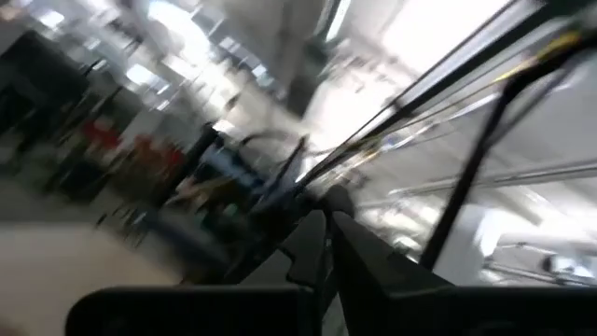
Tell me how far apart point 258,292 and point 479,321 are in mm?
26

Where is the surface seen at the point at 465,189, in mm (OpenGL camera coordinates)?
(376, -44, -686)

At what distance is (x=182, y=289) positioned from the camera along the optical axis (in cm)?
3.4

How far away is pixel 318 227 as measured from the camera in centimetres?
8.9

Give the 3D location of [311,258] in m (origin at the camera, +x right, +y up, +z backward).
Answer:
(0.002, -0.020, -0.068)

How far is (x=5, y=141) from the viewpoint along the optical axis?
3.035 metres

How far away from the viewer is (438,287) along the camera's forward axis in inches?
2.16

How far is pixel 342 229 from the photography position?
8.8cm

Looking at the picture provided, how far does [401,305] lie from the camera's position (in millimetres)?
49

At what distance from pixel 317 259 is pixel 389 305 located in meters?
0.019

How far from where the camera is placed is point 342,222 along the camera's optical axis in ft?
0.307

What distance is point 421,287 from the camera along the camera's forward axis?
56mm

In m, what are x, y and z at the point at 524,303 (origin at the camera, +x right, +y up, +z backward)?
(0.026, -0.015, -0.034)

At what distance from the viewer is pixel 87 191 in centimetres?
325.1
